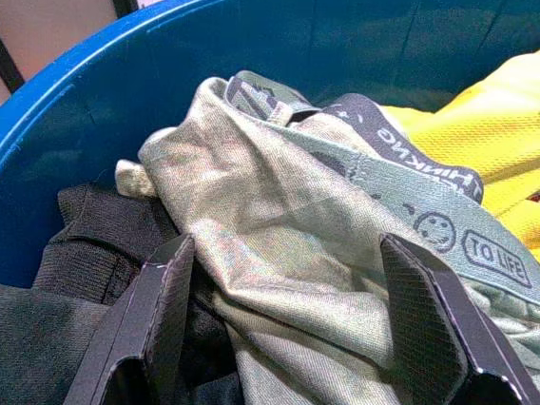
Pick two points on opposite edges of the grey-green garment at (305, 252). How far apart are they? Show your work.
Physical size ~ 5.8 cm
Endpoints: (221, 288), (394, 216)
Size in pixels = sqrt((394 - 221)**2 + (288 - 216)**2) = 187 px
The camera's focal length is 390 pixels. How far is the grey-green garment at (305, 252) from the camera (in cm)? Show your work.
Depth = focal length * physical size / size in pixels = 390 * 5.8 / 187 = 12.1 cm
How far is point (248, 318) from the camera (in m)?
0.11
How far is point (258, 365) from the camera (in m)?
0.11
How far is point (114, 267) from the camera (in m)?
0.12
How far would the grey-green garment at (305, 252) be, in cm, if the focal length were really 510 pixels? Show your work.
Depth = focal length * physical size / size in pixels = 510 * 5.8 / 187 = 15.8 cm
